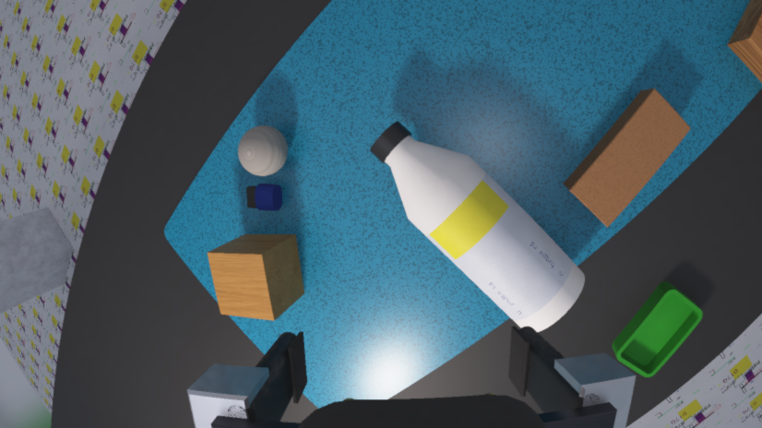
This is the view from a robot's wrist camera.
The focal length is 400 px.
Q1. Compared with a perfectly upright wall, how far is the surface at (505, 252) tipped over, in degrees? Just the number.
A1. 78

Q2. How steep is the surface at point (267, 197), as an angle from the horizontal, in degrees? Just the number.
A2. 3

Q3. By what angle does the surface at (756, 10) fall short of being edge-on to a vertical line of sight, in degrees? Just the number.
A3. 0

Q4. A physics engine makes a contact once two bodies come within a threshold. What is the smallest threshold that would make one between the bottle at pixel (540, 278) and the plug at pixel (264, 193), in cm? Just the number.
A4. 10

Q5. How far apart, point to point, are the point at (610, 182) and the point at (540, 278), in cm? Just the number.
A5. 8

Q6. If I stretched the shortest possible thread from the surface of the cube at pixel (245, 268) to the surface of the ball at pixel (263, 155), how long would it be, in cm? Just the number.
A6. 6

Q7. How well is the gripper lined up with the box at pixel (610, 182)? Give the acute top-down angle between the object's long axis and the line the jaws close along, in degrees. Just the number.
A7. 51

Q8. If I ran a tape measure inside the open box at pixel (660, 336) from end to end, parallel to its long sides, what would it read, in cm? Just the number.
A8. 7

